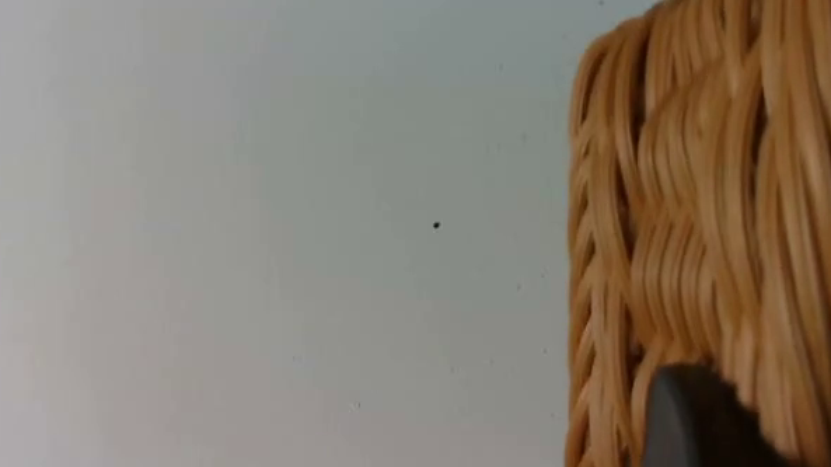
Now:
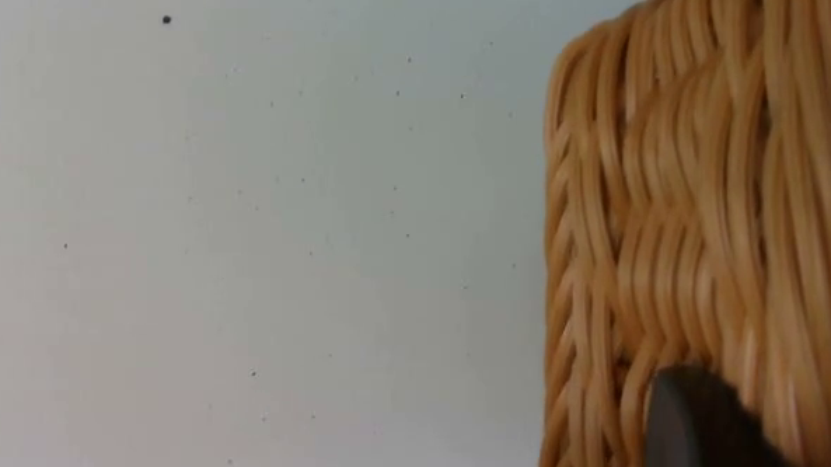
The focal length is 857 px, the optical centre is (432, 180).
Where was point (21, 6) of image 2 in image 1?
[341, 210]
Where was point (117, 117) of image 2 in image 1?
[408, 292]
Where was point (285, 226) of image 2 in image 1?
[542, 383]
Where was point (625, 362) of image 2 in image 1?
moved
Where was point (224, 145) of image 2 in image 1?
[491, 313]
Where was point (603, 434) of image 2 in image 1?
moved
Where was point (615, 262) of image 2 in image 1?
moved
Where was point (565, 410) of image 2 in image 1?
moved
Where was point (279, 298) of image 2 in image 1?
[537, 446]
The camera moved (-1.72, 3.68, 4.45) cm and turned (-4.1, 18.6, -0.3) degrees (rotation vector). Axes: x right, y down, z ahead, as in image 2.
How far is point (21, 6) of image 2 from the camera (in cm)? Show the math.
In image 1: (341, 210)
Lens distortion: small
With the camera's turn undone = (341, 210) rotated by (4.1, -18.6, 0.3) degrees = (38, 147)
Disparity in y = 147 - 6 = 141 px
Pixels from centre = 147 - 180 = -33 px
Depth = (focal length · move down - pixels from centre · move ahead) / disparity = (857 · 3.68 - (-33) · 4.45) / 141 = (3153.76 - (-146.85)) / 141 = 3300.61 / 141 = 23.4 cm
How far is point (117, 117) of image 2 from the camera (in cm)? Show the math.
In image 1: (408, 292)
Lens distortion: small
With the camera's turn undone = (408, 292) rotated by (4.1, -18.6, 0.3) degrees = (117, 234)
Disparity in y = 234 - 117 = 117 px
Pixels from centre = 234 - 180 = 54 px
Depth = (focal length · move down - pixels from centre · move ahead) / disparity = (857 · 3.68 - 54 · 4.45) / 117 = (3153.76 - 240.3) / 117 = 2913.46 / 117 = 24.9 cm
